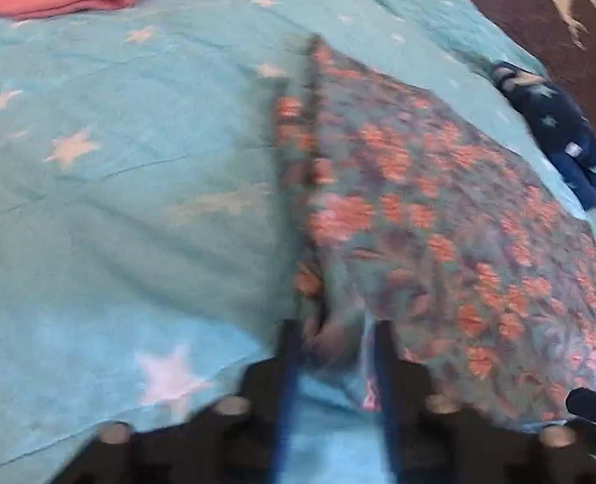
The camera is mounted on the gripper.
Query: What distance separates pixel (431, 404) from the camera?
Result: 76 mm or so.
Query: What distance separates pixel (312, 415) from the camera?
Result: 134 mm or so.
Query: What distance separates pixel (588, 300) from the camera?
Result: 307 mm or so.
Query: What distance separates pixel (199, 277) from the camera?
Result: 150 mm or so.
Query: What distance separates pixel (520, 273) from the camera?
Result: 260 mm or so.
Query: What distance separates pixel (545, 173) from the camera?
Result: 465 mm or so.
